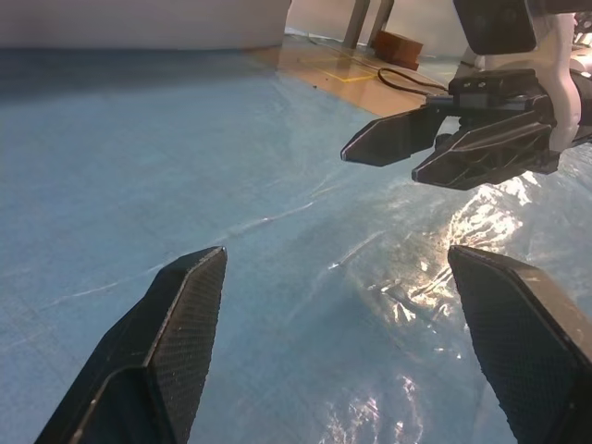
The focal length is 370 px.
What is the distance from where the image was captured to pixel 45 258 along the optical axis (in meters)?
0.203

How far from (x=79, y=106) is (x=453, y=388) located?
1.331 ft

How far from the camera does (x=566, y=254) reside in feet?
1.126

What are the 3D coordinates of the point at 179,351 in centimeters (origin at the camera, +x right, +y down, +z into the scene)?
(-2.3, 2.5, 7.1)

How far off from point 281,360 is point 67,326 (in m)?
0.106

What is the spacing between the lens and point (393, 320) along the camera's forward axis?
0.228 m

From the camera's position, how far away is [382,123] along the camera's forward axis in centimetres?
21.2

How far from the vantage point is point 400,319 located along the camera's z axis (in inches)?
9.04

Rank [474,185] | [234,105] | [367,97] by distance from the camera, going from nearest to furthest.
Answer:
[474,185] → [234,105] → [367,97]

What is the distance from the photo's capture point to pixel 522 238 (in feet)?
1.145

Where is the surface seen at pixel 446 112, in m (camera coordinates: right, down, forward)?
(0.092, -0.070, 0.224)

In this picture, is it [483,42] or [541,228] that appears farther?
[541,228]

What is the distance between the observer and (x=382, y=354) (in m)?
0.205

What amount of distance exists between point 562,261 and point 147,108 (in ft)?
1.459

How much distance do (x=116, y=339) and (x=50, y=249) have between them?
0.600 feet

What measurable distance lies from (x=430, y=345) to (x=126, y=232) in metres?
0.203

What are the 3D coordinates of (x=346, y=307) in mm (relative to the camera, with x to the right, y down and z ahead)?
(30, 51, 227)

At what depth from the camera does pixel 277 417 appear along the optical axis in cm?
16.4

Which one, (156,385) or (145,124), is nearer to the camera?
(156,385)

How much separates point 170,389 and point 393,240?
0.829ft

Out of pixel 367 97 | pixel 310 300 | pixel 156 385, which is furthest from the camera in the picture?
pixel 367 97

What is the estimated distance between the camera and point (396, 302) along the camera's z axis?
24.0 centimetres

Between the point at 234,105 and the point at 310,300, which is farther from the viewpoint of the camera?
the point at 234,105
